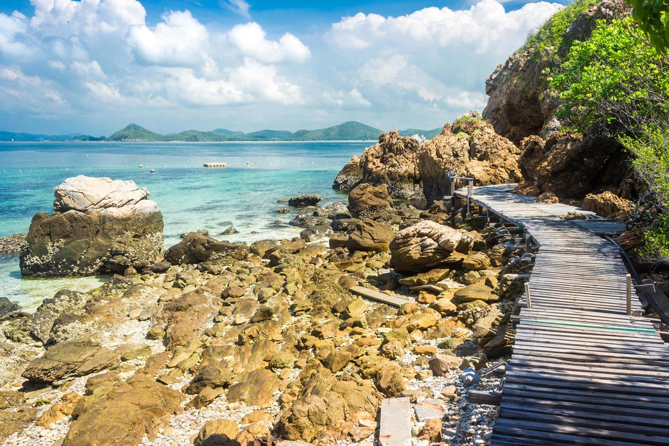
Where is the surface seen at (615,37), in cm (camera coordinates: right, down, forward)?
(1062, -701, 1589)

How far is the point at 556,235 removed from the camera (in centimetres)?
1452

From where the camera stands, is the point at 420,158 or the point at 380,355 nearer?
the point at 380,355

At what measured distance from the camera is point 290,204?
1676 inches

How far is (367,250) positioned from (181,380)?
39.1 ft

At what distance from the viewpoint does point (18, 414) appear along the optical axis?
9.38 m

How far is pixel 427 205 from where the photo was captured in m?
38.6

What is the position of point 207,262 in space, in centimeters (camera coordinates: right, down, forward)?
(-648, 201, 2152)

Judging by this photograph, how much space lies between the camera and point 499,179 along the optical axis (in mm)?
28797

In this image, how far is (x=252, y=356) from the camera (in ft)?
37.3

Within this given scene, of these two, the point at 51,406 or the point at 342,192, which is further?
the point at 342,192

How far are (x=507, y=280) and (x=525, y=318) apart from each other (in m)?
5.28

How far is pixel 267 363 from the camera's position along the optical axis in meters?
11.1

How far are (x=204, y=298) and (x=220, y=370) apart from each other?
5.59 metres

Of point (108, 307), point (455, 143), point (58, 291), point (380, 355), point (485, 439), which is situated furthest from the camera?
point (455, 143)

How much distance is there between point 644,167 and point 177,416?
13549 millimetres

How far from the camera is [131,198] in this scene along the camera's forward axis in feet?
76.3

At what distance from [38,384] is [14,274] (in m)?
14.1

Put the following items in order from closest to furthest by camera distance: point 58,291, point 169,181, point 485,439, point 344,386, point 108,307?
point 485,439
point 344,386
point 108,307
point 58,291
point 169,181

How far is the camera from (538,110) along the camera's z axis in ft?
129

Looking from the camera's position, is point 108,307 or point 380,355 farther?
point 108,307

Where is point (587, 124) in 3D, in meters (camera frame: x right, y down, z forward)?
(11.64, -4.56, 19.36)

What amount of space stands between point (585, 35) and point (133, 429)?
125 ft
